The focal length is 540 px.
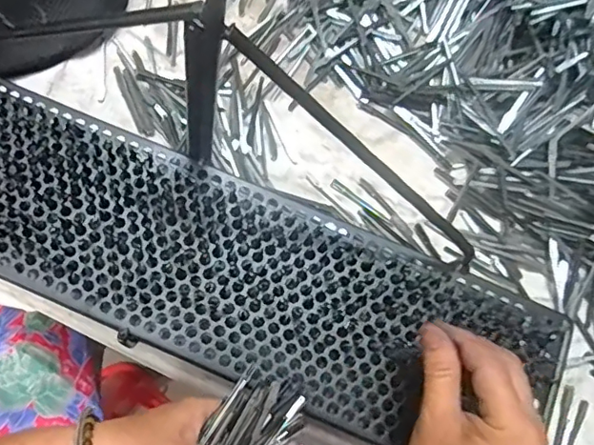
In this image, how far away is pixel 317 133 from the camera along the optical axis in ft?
1.706

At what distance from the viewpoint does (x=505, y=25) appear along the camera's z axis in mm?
568

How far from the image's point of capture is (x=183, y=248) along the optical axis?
0.393m

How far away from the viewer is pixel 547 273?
0.513 m

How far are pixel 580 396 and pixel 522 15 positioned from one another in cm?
35.2

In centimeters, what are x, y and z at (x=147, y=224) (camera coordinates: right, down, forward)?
(-11.3, 0.2, 39.2)

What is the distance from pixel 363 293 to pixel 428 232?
4.97 inches

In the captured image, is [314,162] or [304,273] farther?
[314,162]

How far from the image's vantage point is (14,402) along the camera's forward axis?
1.442 feet

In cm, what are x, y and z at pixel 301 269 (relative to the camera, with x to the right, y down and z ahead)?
(0.1, 3.5, 40.1)

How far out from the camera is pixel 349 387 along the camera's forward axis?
38.8 centimetres

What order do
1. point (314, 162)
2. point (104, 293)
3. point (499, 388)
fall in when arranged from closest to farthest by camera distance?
point (499, 388), point (104, 293), point (314, 162)

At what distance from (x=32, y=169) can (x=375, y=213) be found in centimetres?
29.5

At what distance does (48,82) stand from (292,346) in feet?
1.076

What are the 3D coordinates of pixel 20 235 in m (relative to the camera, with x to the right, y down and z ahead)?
(-0.202, 0.010, 0.369)

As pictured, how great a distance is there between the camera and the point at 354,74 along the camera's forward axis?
0.537 metres

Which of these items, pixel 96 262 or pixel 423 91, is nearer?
pixel 96 262

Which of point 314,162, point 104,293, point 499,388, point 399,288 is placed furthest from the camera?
point 314,162

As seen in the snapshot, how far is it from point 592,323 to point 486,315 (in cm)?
14.5

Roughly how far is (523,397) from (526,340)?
0.331ft

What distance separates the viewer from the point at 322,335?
39.3 centimetres

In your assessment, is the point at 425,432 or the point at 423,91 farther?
the point at 423,91

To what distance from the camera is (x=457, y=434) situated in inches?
12.74
